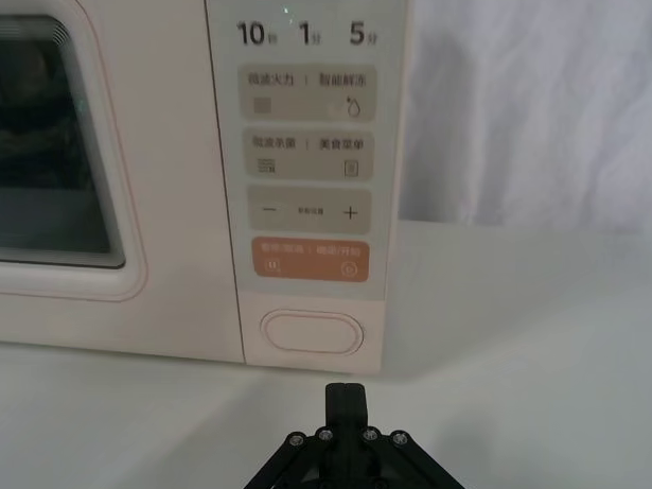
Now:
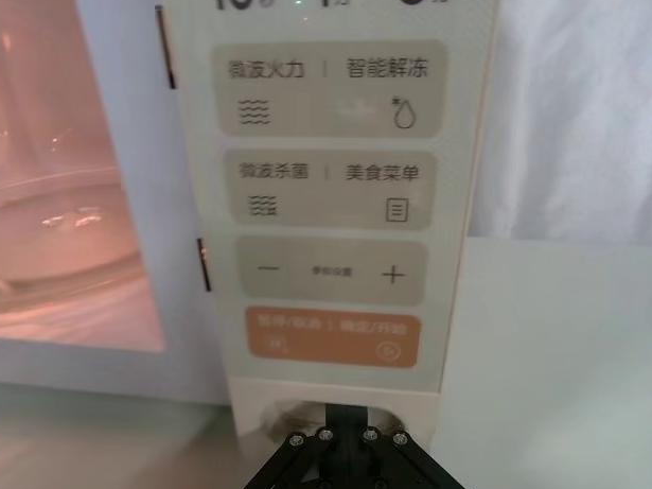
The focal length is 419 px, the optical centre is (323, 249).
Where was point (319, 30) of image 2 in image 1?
[303, 57]
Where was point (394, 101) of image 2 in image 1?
[347, 99]
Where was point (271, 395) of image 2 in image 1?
[269, 306]
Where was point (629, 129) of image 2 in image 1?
[568, 135]
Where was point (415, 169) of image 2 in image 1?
[361, 142]
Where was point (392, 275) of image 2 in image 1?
[350, 213]
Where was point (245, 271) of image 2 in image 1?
[253, 211]
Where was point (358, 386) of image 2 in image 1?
[329, 297]
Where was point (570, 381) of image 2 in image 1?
[498, 322]
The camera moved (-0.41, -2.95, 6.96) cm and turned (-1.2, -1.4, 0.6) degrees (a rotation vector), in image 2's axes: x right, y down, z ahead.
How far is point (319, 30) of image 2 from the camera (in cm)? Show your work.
In image 1: (303, 57)
Lens distortion: small
Without the rotation = (303, 57) rotated by (1.2, 1.4, -0.6) degrees = (311, 47)
Shift in y = 47 - 30 = 17 px
Pixels from centre = 47 - 249 = -202 px
Depth = (focal length × move down - pixels from centre × move ahead) / shift = (419 × (-2.95) - (-202) × 6.96) / 17 = (-1236.05 - (-1405.92)) / 17 = 169.87 / 17 = 10.0 cm
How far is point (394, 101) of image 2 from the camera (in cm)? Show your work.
In image 1: (347, 99)
Lens distortion: small
Without the rotation = (347, 99) rotated by (1.2, 1.4, -0.6) degrees = (356, 88)
Shift in x = 356 - 394 = -38 px
Pixels from centre = 356 - 323 = 33 px
Depth = (focal length × move right - pixels from centre × move ahead) / shift = (419 × (-0.41) - 33 × 6.96) / (-38) = (-171.79 - 229.68) / (-38) = -401.47 / (-38) = 10.6 cm
